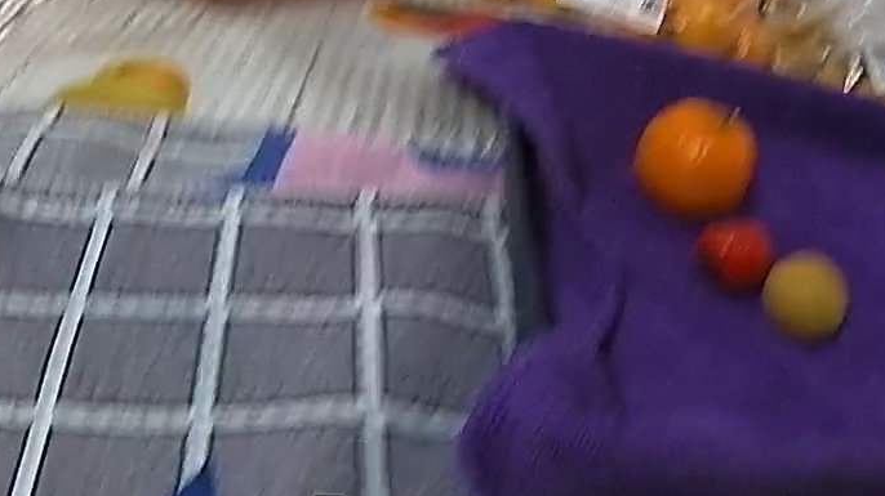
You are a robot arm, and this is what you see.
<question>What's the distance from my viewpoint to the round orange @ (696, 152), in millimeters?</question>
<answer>261</answer>
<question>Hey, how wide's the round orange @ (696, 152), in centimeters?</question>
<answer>4.2</answer>
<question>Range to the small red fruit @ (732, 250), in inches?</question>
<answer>9.6</answer>
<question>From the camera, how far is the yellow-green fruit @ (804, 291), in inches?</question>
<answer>9.4</answer>
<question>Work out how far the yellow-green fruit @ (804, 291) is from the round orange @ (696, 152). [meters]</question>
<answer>0.061</answer>
